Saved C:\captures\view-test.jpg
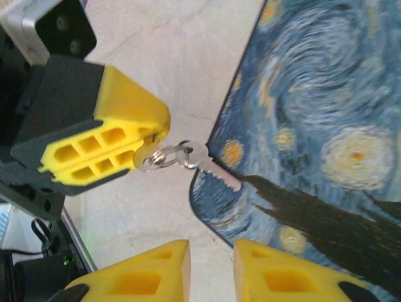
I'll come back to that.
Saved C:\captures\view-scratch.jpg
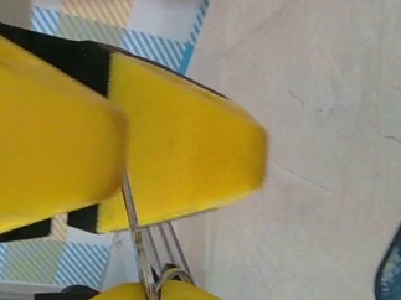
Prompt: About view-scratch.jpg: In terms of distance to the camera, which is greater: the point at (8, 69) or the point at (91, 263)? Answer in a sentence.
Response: The point at (91, 263) is further away.

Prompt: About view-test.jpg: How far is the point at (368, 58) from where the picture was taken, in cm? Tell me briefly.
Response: Looks like 9.9 cm.

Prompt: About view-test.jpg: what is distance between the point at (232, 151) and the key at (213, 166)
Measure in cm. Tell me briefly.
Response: Looks like 1.2 cm.

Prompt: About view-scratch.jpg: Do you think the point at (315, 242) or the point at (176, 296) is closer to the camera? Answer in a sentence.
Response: The point at (176, 296) is nearer the lens.

